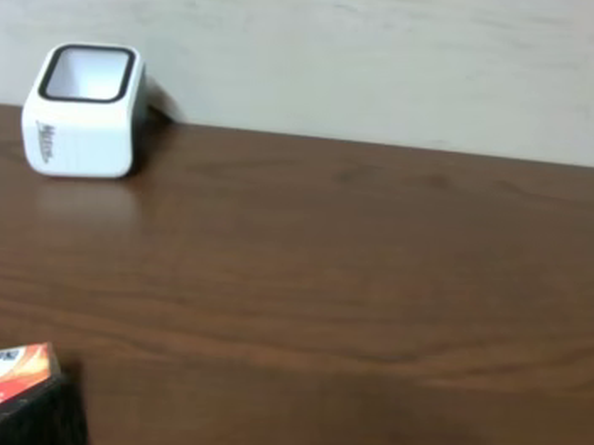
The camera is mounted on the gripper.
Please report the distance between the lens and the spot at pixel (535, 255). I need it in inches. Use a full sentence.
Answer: The camera sees the spot at pixel (535, 255) at a depth of 17.2 in.
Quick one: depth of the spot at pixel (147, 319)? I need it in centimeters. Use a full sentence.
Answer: Seen from the camera, the spot at pixel (147, 319) lies at a depth of 35.4 cm.
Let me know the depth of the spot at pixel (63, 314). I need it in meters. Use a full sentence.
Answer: The spot at pixel (63, 314) appears at a camera distance of 0.356 m.
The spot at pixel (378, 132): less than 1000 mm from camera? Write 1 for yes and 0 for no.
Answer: 1
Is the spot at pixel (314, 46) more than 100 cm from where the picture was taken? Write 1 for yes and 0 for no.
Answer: 0
